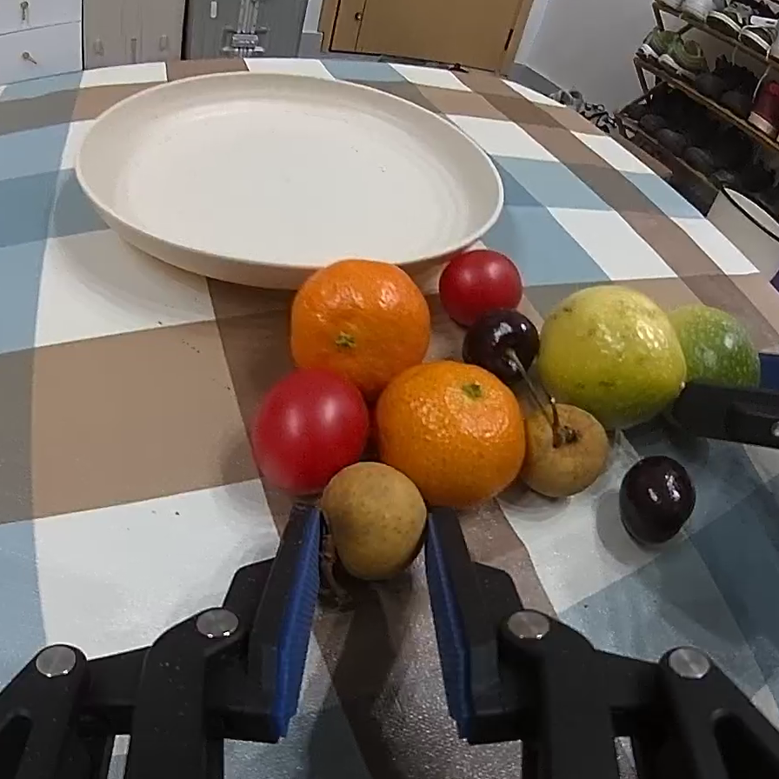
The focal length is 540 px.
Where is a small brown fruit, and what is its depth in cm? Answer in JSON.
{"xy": [568, 456], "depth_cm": 14.4}
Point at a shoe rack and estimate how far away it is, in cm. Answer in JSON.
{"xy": [766, 63], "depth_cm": 94.7}
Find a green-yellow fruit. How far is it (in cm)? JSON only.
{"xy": [611, 358], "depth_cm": 15.2}
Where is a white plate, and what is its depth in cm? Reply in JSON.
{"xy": [235, 177], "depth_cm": 23.9}
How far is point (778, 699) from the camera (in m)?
0.121
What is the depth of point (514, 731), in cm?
6.6
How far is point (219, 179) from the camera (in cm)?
23.5
